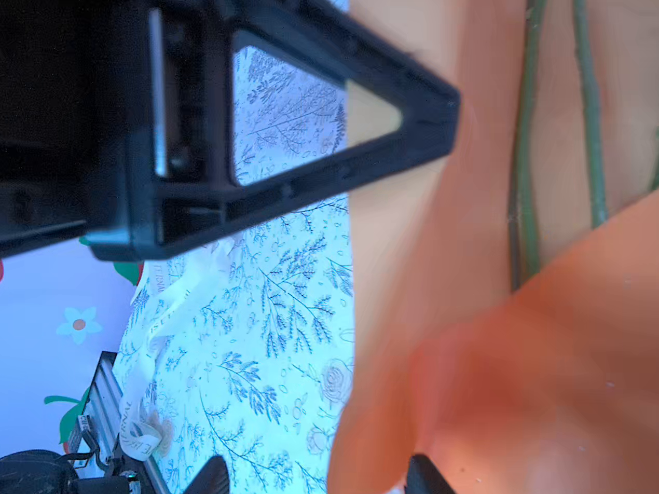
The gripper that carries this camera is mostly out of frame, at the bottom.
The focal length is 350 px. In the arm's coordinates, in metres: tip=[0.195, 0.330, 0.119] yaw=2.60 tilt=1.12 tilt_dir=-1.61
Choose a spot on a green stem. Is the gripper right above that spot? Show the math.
Green stem: at (585, 59)
Spot straight below the gripper: (471, 466)
Error right in the image: about 0.091 m
Error up in the image: about 0.167 m
Image right, in the arm's axes = (cos(yaw), sin(yaw)) = (cos(2.60), sin(2.60)) = (-0.857, 0.516)
Image up, in the arm's axes = (-sin(yaw), cos(yaw)) = (-0.516, -0.857)
Move = error right * image right + error up * image up = 0.091 * (-0.857, 0.516) + 0.167 * (-0.516, -0.857) = (-0.164, -0.096) m
Target = tip + move = (0.195, 0.330) + (-0.164, -0.096) = (0.031, 0.234) m
Length of the move = sqrt((-0.164)^2 + (-0.096)^2) = 0.190 m
Lined up (within 0.02 m)? 0.190 >= 0.02, so no
